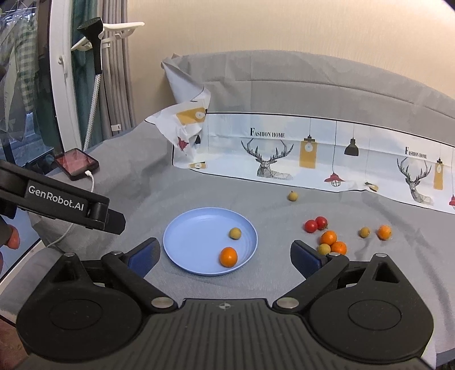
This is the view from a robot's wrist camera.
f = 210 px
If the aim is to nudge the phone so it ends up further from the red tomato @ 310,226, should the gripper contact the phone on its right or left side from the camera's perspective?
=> right
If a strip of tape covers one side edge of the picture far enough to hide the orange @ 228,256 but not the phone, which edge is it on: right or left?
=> right
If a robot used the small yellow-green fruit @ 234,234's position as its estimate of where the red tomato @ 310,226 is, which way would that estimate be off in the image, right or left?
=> left
